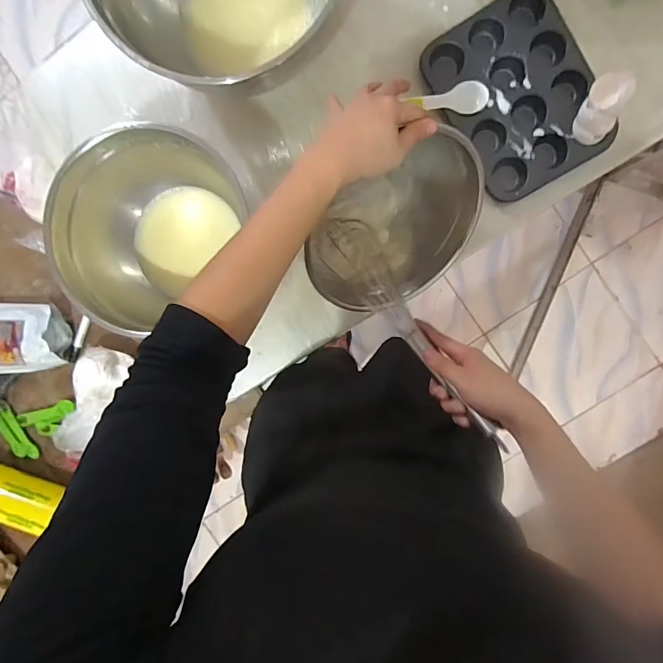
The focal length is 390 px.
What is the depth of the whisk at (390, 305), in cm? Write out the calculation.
Endpoints: (318, 248), (509, 452)
True size ≈ 33.1 cm
Size in the image = √((509 - 318)² + (452 - 248)²) = 279 px
Depth = focal length · true size / size in the image = 390 · 33.1 / 279 = 46.3 cm
